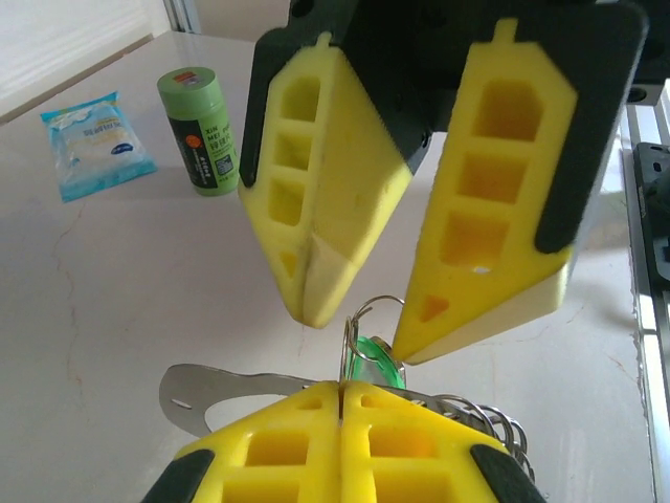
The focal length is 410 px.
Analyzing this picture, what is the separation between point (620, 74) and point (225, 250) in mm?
322

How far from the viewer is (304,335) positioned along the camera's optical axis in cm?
29.4

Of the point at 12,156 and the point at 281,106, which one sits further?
the point at 12,156

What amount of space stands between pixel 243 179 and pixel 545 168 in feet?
0.222

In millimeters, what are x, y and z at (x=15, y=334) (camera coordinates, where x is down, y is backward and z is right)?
(62, -301, -237)

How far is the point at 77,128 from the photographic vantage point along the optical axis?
46.7cm

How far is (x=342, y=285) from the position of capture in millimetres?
109

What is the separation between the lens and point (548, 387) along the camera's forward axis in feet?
0.863

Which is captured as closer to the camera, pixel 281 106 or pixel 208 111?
pixel 281 106

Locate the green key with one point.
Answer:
[374, 350]

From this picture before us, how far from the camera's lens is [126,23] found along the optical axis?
677 millimetres

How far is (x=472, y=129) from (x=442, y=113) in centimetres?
6.1

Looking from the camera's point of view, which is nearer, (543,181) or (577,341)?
(543,181)

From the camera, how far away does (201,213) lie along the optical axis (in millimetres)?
386

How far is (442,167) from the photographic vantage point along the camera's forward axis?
3.01 inches

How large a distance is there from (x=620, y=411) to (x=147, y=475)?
0.287 metres

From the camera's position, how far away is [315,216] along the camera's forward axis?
92 millimetres

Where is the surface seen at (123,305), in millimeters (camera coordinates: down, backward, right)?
(42, -317, -165)
